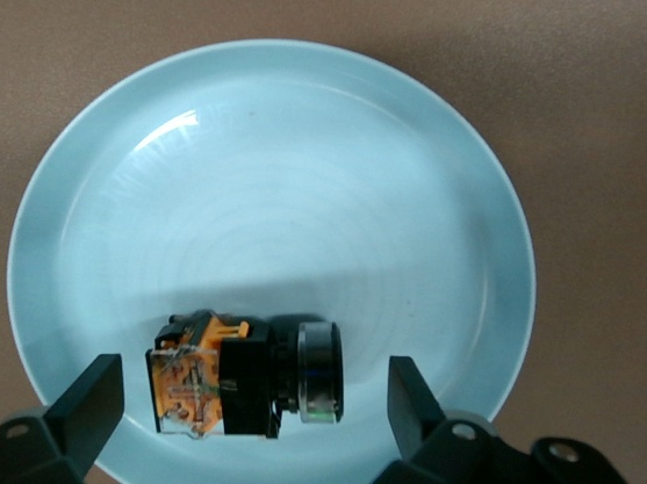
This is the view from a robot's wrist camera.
### What distance is the orange switch at <245, 376> from the robot's fingertips? Report lengths in cm.
1.5 cm

